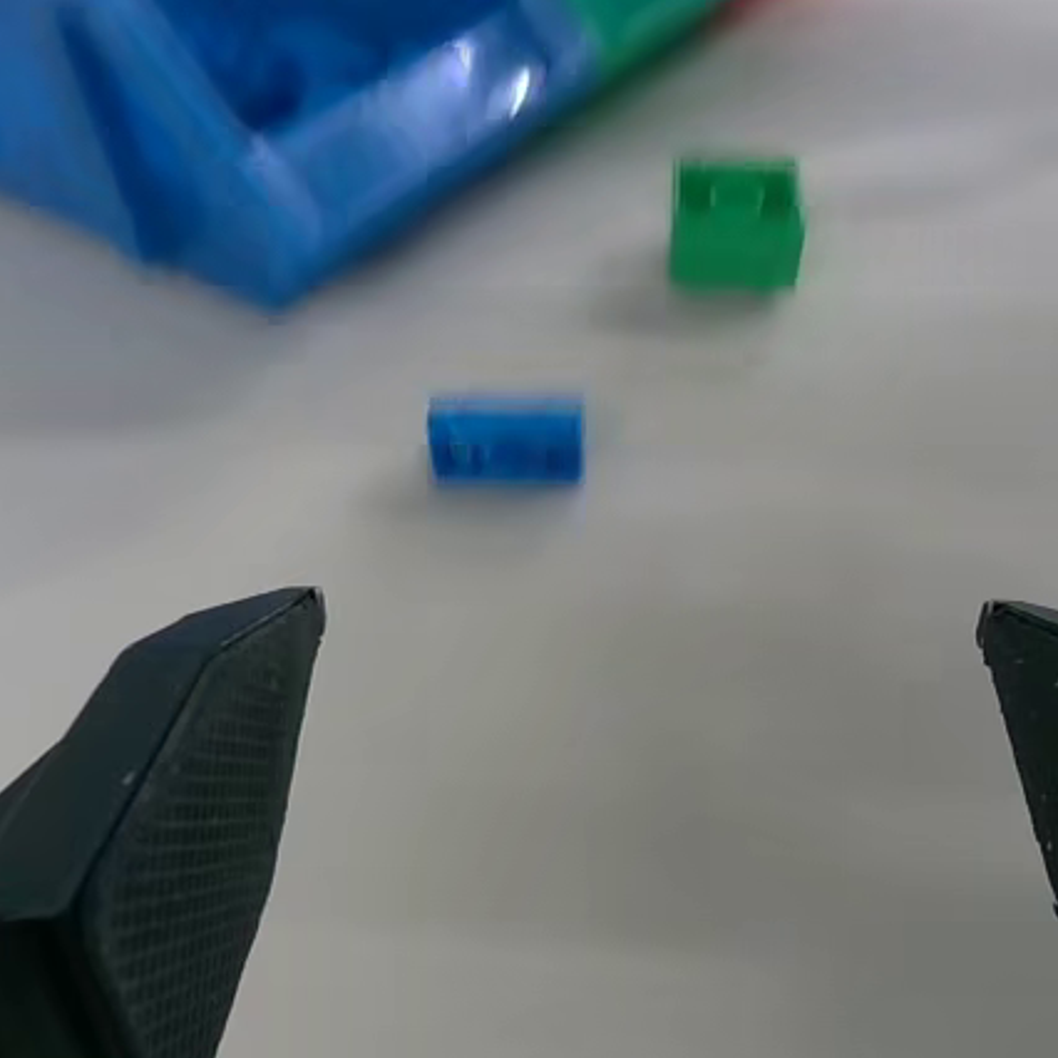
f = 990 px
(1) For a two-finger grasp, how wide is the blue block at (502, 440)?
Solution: 18 millimetres
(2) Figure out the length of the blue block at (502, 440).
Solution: 32 millimetres
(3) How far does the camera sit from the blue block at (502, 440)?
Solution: 201 millimetres
